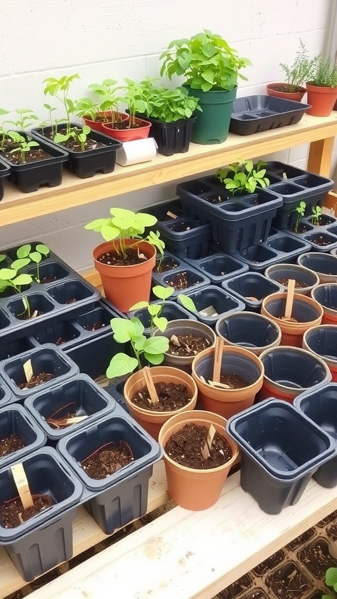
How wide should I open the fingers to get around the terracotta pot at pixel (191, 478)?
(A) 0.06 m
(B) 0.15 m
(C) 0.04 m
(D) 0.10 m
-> (D)
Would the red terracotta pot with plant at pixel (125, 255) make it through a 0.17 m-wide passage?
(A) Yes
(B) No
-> (A)
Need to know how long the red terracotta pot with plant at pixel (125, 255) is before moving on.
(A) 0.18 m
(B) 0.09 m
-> (A)
